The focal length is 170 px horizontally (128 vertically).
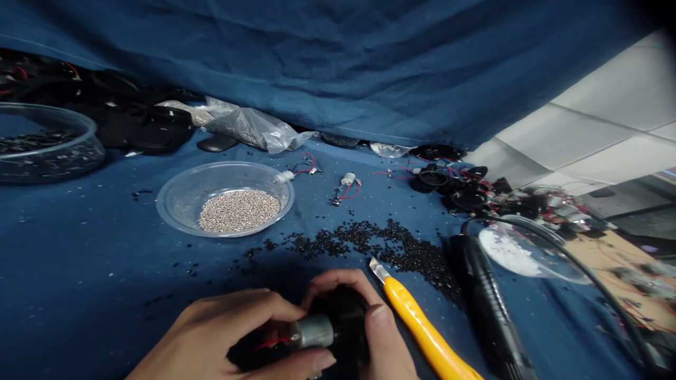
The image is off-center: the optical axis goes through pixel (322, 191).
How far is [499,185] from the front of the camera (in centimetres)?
47.0

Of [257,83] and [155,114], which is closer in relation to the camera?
[155,114]

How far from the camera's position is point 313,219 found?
269 mm

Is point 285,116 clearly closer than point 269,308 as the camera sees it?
No

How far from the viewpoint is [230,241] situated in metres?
0.214

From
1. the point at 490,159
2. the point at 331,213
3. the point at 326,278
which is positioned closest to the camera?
the point at 326,278

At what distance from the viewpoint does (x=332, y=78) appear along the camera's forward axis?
344 mm

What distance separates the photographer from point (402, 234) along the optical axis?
29.1 cm

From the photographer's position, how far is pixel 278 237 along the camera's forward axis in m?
0.233

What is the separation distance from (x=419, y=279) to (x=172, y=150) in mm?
486

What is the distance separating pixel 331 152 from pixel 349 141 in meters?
0.088

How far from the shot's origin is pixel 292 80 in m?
0.342

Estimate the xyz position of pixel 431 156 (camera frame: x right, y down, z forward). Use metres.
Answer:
(0.341, -0.144, 0.529)

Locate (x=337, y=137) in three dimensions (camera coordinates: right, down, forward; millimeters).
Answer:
(41, -195, 467)

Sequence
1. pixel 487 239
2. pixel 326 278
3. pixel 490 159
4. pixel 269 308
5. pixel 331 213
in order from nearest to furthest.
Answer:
pixel 269 308 → pixel 326 278 → pixel 331 213 → pixel 487 239 → pixel 490 159

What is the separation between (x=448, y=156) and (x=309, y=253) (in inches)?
25.81

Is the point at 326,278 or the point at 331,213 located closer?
the point at 326,278

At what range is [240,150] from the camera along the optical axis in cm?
34.9

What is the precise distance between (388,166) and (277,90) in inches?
13.51

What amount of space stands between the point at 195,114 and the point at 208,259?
38.8cm

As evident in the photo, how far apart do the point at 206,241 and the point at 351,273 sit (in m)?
0.179

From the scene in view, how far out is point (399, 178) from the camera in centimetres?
42.2

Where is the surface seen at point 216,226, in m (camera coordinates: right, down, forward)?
(-0.133, 0.060, 0.212)
